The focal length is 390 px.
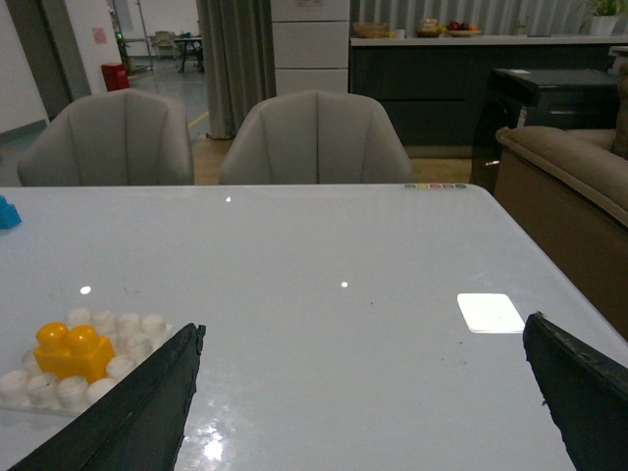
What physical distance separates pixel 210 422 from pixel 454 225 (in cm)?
54.7

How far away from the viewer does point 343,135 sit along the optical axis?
0.99 metres

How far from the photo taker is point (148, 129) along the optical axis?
1028mm

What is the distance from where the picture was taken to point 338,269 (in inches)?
23.89

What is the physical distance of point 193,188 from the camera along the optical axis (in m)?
0.90

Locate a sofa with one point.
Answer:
(580, 168)

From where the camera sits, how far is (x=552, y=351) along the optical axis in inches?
3.45

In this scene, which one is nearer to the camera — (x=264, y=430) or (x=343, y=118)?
(x=264, y=430)

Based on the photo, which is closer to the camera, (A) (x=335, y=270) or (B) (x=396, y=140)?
(A) (x=335, y=270)

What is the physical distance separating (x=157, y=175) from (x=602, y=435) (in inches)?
43.22

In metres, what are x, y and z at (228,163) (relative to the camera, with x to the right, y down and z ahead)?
(-0.207, -0.185, 0.938)

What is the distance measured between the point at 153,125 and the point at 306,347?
821mm

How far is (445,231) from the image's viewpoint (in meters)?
0.71

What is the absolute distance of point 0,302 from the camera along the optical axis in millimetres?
543

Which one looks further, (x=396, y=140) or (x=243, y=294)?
(x=396, y=140)

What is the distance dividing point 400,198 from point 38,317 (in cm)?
66.6

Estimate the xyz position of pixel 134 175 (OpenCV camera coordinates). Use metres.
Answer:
(-0.491, -0.178, 1.065)

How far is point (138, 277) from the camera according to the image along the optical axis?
59.5 cm
